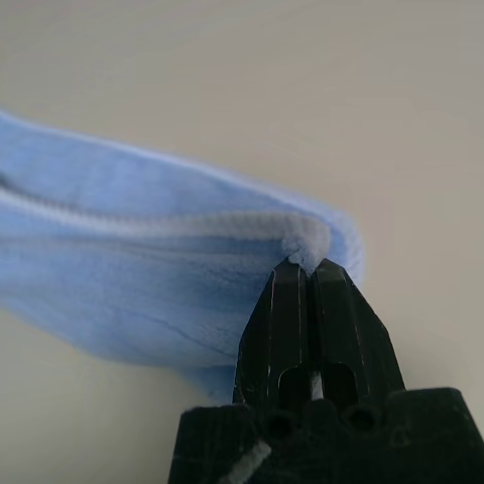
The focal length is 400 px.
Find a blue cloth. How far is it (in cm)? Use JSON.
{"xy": [138, 254], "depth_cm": 17.7}
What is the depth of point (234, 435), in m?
0.064
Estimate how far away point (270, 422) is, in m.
0.066
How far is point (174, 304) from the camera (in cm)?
16.9
